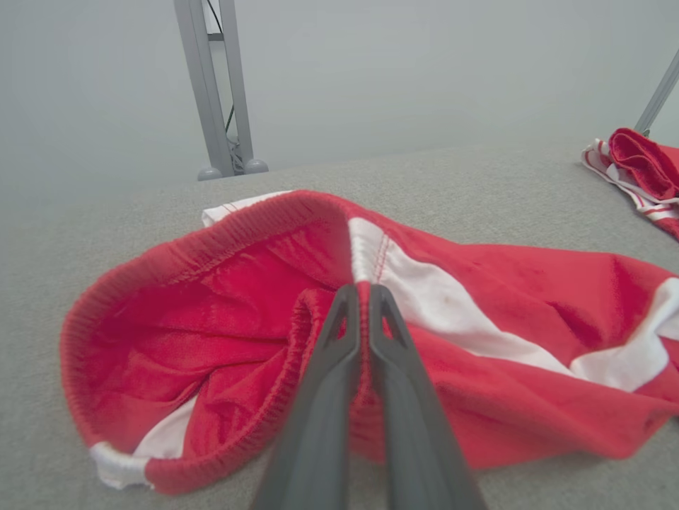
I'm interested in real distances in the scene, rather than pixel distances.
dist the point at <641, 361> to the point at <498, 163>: 0.26 m.
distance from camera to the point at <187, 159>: 0.54 m.
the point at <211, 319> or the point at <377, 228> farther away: The point at <211, 319>.
